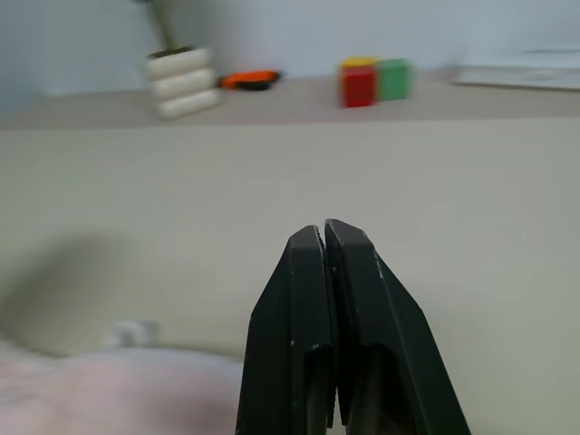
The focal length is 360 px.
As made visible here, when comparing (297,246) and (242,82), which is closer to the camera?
(297,246)

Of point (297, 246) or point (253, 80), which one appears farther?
point (253, 80)

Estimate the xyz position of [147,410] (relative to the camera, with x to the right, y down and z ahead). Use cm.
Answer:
(-5.9, 8.3, 15.2)

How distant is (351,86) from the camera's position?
42.6 cm

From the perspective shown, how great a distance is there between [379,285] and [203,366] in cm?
12.8

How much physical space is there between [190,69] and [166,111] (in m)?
0.066

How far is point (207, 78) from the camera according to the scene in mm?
499

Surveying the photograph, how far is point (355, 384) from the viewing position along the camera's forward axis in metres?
0.062

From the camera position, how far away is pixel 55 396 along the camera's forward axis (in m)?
0.163

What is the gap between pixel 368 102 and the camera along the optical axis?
17.01 inches

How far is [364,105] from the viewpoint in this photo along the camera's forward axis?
434 millimetres

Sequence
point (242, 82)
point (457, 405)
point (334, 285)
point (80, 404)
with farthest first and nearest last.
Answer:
1. point (242, 82)
2. point (80, 404)
3. point (334, 285)
4. point (457, 405)

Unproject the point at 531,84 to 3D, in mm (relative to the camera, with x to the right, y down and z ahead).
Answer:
(284, -153, 409)

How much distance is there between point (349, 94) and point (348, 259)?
39.6cm

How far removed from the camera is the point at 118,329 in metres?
0.193

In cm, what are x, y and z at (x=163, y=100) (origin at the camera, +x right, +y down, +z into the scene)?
(-16.5, -16.0, 48.5)

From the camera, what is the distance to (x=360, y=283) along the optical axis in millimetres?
68

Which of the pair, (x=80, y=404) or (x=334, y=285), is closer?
(x=334, y=285)

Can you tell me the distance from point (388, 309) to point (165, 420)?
0.423 ft

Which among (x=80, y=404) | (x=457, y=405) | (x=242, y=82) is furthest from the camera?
(x=242, y=82)

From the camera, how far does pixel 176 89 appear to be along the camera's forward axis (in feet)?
1.585

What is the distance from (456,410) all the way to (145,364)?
15.4 centimetres

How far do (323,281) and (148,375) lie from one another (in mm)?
133
